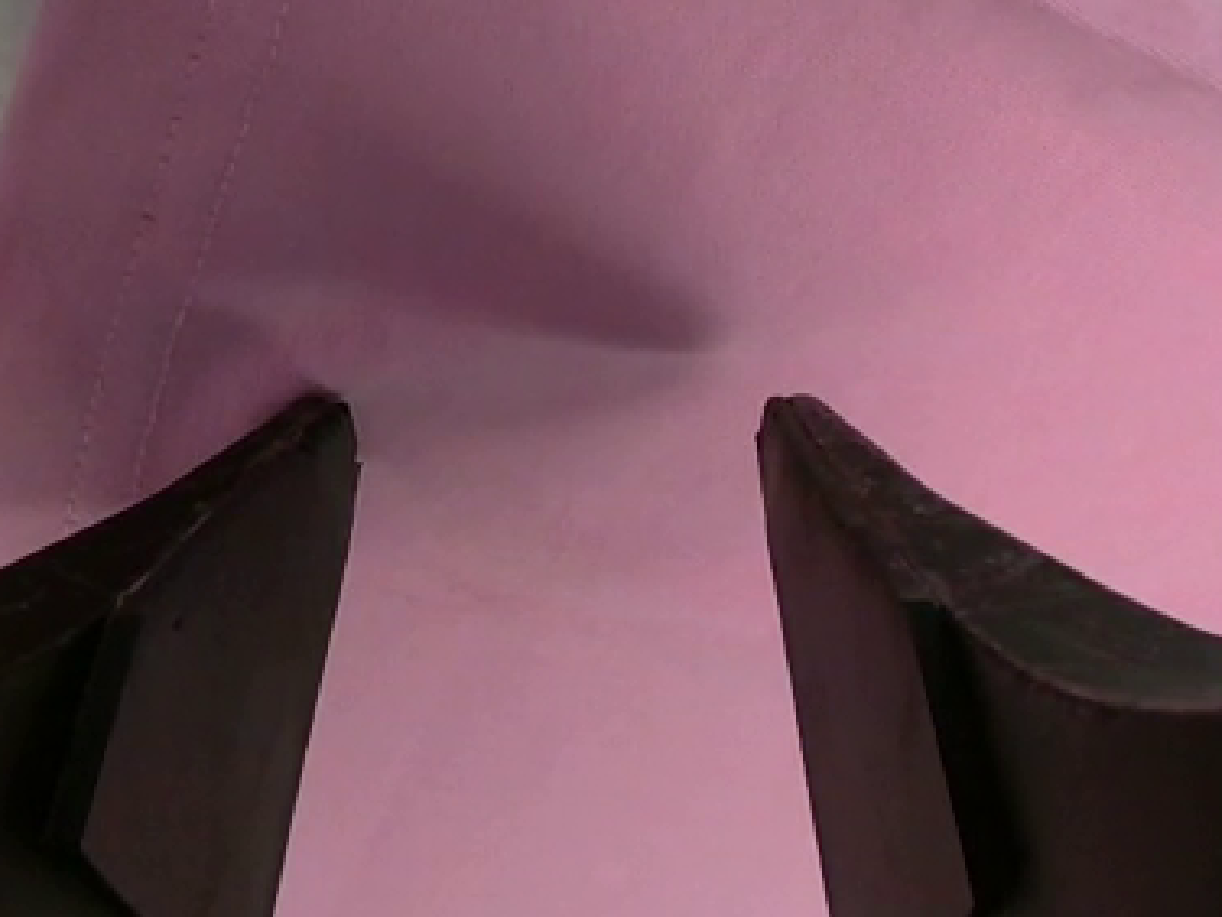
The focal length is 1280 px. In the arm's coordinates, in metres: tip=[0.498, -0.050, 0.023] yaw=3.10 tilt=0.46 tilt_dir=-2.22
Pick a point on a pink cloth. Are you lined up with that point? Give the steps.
Pink cloth: pixel (518, 82)
Spot straight below the gripper: (534, 378)
Offset right in the image ≈ -0.001 m
Offset up in the image ≈ 0.039 m
Image right, in the arm's axes = (cos(yaw), sin(yaw)) = (cos(3.10), sin(3.10)) = (-0.999, 0.042)
Image up, in the arm's axes = (-sin(yaw), cos(yaw)) = (-0.042, -0.999)
Move = offset right * image right + offset up * image up = -0.001 * (-0.999, 0.042) + 0.039 * (-0.042, -0.999) = (-0.001, -0.039) m
New position = tip + move = (0.498, -0.050) + (-0.001, -0.039) = (0.497, -0.089) m
Distance to move = sqrt((-0.001)^2 + (-0.039)^2) = 0.039 m
Lined up (within 0.02 m)? 0.039 >= 0.02, so no
